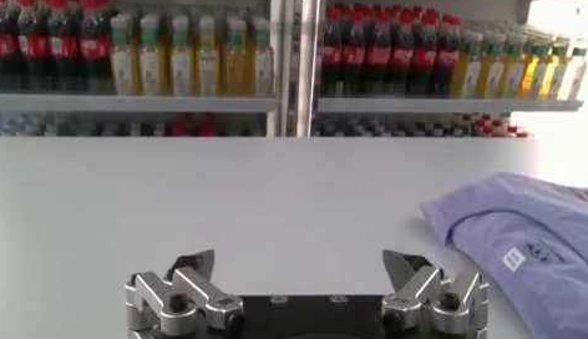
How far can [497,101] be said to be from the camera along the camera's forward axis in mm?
1254

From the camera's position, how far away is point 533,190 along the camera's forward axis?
0.39 meters

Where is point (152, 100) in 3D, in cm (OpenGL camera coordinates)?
(-37.1, 18.1, -105.2)

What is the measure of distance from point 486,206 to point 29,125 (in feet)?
4.12

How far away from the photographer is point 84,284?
31.5 cm

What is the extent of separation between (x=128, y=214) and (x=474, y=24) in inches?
55.18

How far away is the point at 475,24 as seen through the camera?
1.43 meters

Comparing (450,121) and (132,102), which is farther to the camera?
(450,121)

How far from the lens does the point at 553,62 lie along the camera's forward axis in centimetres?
127.0

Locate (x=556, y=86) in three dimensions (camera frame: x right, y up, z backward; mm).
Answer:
(828, 262, -1305)

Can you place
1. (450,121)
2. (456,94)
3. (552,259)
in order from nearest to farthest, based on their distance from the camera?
(552,259) < (456,94) < (450,121)

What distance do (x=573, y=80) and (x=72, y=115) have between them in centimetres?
158.1

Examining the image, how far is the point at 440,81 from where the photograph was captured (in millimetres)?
1240

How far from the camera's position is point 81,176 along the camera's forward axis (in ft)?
1.52

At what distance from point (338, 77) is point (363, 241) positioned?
2.759 feet

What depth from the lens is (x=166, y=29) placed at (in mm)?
1061

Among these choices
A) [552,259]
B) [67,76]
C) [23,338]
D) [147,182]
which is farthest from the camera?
[67,76]

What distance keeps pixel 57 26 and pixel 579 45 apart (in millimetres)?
1502

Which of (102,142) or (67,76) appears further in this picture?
(67,76)

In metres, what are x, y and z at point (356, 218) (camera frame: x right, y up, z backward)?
(0.066, -0.051, -0.435)

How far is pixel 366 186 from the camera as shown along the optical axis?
506 millimetres

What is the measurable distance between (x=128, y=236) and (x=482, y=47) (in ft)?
3.96

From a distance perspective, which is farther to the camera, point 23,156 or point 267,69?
point 267,69
